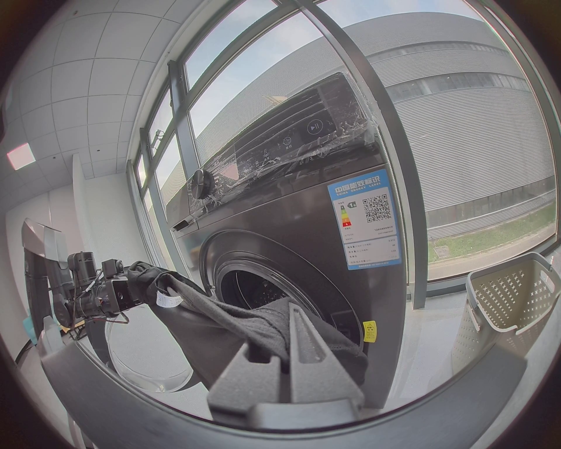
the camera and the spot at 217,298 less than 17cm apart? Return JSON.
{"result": false}
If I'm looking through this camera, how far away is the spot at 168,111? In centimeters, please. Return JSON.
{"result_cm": 138.6}
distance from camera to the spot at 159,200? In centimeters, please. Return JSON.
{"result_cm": 205.8}
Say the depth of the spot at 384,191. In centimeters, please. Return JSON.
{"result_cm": 13.8}
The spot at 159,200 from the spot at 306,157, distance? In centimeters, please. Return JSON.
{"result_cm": 277.2}
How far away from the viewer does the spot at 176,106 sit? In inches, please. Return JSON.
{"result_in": 44.8}
